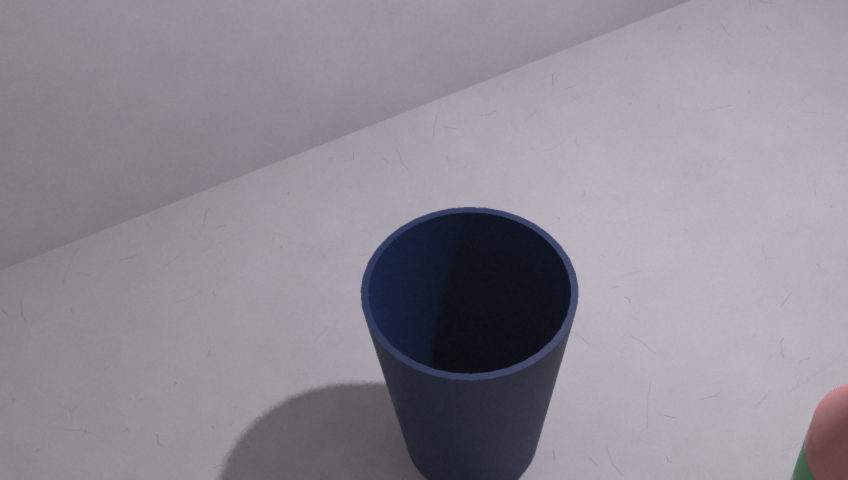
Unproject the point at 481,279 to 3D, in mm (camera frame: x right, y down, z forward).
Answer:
(26, 18, 592)

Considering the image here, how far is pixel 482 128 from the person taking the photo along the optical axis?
755 mm

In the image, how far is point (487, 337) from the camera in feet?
2.027

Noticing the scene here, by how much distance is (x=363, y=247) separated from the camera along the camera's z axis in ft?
2.306

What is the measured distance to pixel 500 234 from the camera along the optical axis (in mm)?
571

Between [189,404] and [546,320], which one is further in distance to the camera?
[189,404]

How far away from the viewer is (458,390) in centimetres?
51.9

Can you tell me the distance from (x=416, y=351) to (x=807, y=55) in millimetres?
329

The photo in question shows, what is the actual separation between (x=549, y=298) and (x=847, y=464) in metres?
0.141

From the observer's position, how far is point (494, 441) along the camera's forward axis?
0.561 m

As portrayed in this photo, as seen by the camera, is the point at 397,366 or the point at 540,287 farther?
the point at 540,287

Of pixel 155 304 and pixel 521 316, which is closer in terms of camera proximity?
pixel 521 316

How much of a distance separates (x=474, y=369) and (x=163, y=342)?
0.159 m

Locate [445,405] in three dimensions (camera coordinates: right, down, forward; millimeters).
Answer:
(9, 66, 533)

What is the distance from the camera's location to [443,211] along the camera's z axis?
56.6 centimetres

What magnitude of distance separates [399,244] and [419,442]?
0.088 meters

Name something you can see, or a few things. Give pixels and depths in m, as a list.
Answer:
- cup (470, 323): 0.613 m

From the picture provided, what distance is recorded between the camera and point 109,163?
0.686 m
